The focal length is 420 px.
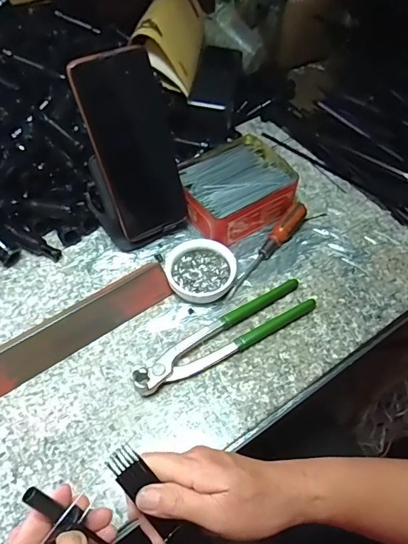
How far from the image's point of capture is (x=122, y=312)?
17.20 inches

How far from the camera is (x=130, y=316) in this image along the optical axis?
0.44 meters

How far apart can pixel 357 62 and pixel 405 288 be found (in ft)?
1.50

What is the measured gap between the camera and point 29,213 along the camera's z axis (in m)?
0.50

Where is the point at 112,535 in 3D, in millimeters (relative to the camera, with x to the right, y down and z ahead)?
(-60, 171, 253)

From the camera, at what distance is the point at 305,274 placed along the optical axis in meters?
0.47

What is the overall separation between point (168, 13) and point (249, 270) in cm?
36.7

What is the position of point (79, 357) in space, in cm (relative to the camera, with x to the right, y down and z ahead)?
(-12.3, 8.6, 41.2)

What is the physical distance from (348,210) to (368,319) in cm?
16.1

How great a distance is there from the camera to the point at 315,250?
0.49 meters

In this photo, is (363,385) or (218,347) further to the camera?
(363,385)

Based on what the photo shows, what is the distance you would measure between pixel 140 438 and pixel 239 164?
13.30 inches

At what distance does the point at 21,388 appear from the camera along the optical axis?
1.288 feet

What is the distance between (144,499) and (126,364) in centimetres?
15.8

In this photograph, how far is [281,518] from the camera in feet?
0.86

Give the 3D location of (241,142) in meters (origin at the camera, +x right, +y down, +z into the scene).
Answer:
(0.048, -0.157, 0.553)

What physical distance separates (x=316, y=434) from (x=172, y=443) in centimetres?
66.5

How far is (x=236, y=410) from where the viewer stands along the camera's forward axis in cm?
37.3

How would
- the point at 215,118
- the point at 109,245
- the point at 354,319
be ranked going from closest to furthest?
the point at 354,319 < the point at 109,245 < the point at 215,118

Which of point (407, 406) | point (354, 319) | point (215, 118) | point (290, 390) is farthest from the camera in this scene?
point (407, 406)

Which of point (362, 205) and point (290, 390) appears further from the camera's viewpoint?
point (362, 205)

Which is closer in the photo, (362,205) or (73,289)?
(73,289)

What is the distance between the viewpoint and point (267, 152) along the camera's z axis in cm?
54.0
